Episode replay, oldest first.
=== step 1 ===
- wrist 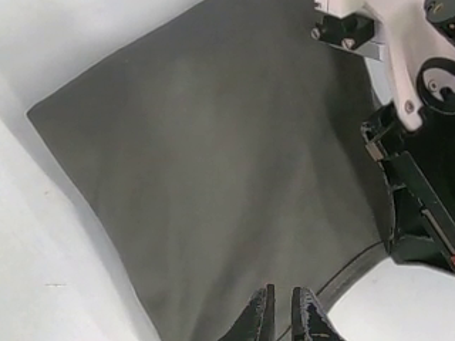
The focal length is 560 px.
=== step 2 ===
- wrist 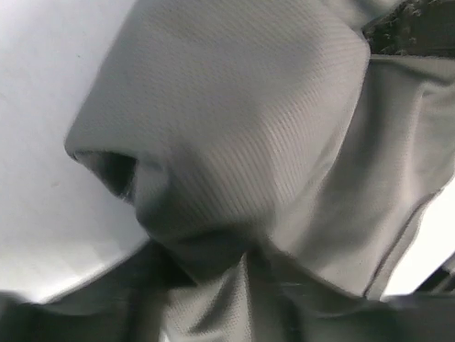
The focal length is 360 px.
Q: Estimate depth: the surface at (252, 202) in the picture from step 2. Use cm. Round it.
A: 10 cm
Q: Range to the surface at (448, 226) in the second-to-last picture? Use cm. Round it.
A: 26 cm
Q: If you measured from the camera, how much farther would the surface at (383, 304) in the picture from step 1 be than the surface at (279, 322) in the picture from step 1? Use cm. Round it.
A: 6 cm
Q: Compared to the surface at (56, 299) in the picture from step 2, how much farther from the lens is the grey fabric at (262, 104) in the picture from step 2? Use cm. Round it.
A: 3 cm
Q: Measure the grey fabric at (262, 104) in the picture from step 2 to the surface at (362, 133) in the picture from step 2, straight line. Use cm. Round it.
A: 10 cm
